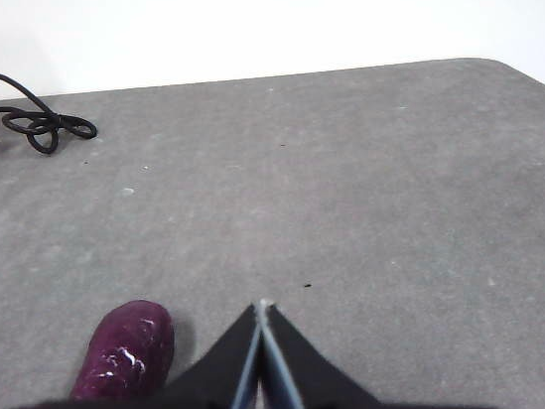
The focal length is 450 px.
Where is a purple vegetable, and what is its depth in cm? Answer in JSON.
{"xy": [130, 352], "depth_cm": 22.2}
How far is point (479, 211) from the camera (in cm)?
37.4
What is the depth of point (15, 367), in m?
0.270
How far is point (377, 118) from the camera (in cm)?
56.2
